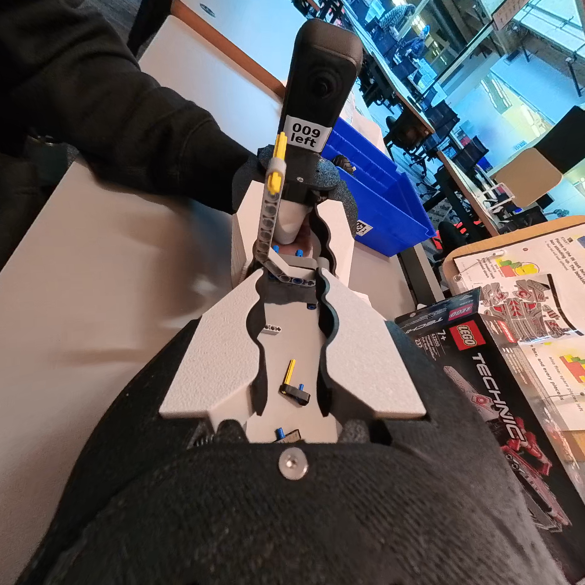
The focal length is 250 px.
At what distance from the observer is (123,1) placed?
5.810 ft

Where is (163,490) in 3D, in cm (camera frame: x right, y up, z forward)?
(-2.4, -3.7, 4.6)

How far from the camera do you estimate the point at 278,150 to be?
0.107 m

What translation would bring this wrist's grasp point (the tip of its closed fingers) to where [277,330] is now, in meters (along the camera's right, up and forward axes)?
(-0.017, -0.057, 0.123)

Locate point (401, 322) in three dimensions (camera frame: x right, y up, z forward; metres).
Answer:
(0.187, -0.052, 0.421)

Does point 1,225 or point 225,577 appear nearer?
point 225,577

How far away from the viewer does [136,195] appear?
26.0 centimetres

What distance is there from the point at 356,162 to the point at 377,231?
19.4 cm

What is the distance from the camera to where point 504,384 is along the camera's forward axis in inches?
10.43

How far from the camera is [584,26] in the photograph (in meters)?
3.866

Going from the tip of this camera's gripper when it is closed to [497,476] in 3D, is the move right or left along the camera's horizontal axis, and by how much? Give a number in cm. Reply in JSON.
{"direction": "right", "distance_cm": 4.3}

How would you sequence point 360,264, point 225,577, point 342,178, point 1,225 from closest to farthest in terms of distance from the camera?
point 225,577, point 1,225, point 342,178, point 360,264

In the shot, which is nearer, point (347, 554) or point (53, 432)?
point (347, 554)

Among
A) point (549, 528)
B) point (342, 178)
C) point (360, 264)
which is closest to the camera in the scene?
point (549, 528)

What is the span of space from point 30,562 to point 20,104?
32.3cm

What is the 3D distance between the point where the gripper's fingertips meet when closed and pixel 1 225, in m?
0.226

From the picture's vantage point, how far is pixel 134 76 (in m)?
0.222

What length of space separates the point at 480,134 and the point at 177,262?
267.71 inches

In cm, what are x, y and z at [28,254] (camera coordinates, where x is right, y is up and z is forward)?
(-19.9, 2.9, 18.5)

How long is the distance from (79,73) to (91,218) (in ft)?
0.388

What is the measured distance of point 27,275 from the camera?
0.179 meters

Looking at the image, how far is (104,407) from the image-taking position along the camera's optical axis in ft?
0.557

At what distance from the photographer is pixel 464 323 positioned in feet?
0.995

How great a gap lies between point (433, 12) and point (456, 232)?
5427 millimetres

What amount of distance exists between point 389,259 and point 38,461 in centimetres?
58.2

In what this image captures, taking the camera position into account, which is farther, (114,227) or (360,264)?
(360,264)

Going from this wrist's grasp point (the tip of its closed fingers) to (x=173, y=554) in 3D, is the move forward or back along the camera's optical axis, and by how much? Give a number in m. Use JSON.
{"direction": "back", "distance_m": 0.114}
